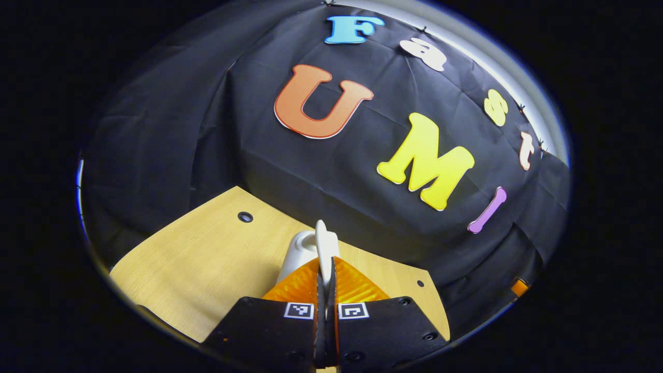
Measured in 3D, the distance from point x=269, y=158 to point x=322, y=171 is 18.7 centimetres.
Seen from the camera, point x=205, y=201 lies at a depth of 57.5 centimetres.
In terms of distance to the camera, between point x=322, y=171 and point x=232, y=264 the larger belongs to point x=322, y=171.
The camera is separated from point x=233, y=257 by 31.2 centimetres.
